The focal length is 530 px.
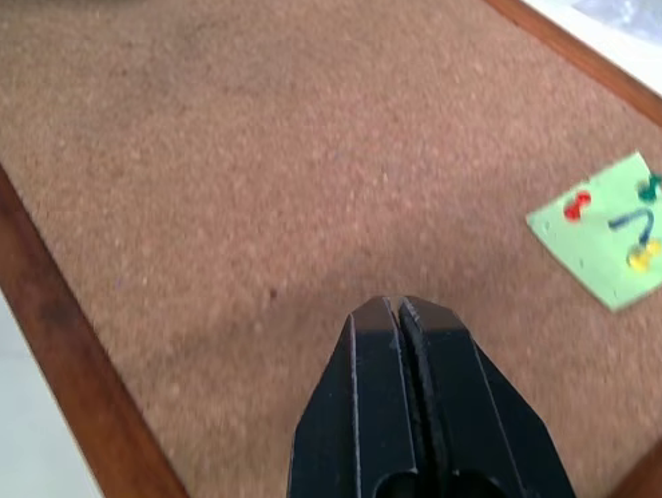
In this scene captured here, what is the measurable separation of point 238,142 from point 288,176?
0.090 ft

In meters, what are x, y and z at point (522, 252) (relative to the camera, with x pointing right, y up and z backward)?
(0.074, -0.001, -0.202)

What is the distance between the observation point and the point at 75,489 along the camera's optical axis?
0.149 meters

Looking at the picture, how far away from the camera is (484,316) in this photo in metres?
0.183

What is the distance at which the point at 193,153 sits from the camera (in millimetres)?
218

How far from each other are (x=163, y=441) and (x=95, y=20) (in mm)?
215

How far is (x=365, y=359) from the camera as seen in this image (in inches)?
2.85

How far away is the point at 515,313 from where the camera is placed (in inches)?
7.28

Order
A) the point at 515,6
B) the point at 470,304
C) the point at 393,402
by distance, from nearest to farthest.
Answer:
the point at 393,402 → the point at 470,304 → the point at 515,6

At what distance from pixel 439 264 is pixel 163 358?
0.102m

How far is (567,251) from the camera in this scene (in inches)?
8.00

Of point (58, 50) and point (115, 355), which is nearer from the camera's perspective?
point (115, 355)

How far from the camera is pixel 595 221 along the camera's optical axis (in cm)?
21.3

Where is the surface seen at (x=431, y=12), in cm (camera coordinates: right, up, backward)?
(5.7, 13.3, -29.9)

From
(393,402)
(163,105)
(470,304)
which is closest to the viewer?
(393,402)

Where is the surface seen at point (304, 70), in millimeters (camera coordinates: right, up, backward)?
(-13, 85, -256)

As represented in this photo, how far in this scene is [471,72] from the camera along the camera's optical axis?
0.269 metres

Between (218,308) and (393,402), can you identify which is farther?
(218,308)

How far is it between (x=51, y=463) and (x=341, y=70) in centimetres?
20.3

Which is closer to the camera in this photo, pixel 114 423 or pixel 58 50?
pixel 114 423

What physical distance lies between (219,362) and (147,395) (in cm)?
2.4

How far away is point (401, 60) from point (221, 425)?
19.8cm

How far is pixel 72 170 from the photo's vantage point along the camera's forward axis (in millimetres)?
209
